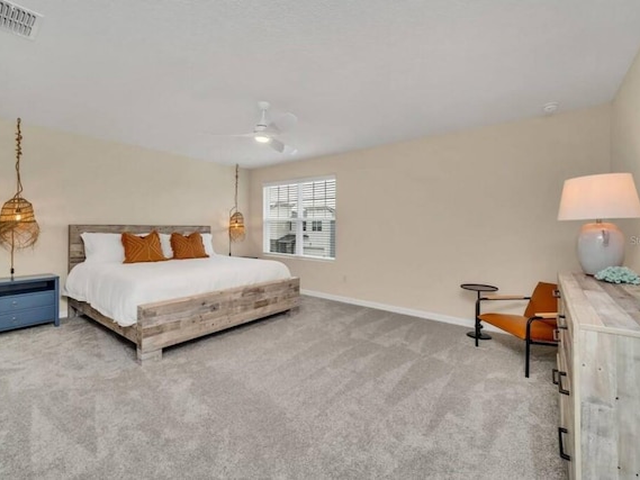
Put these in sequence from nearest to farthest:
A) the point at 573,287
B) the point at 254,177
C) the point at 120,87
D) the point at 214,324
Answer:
the point at 573,287, the point at 120,87, the point at 214,324, the point at 254,177

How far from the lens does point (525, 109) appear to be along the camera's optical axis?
2.99 m

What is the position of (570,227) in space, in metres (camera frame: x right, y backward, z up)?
(2.53, -3.04, 0.13)

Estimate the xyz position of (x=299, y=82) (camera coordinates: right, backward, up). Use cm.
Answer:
(-16, -248, 130)

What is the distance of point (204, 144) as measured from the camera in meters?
4.34

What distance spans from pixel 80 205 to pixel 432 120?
456 cm

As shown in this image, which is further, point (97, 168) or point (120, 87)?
point (97, 168)

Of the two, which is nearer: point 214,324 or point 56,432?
point 56,432

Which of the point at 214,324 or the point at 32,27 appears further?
the point at 214,324

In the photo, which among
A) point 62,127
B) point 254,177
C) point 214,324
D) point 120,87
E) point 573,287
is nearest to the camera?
point 573,287

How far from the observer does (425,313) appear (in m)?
3.94

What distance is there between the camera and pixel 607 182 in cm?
183

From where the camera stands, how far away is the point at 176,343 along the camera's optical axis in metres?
2.81

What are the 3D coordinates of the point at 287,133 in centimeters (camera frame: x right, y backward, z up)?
(-40, -377, 134)

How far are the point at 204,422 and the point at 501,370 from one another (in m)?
2.30

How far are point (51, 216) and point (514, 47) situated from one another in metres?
5.09

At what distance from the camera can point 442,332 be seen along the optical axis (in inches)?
134

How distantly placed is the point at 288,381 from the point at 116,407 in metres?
1.13

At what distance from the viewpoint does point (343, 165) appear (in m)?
4.74

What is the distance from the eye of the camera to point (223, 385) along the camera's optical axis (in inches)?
88.0

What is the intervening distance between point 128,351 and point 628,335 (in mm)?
3429

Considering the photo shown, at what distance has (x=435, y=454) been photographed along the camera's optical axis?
1566mm

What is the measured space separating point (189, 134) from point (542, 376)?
448cm
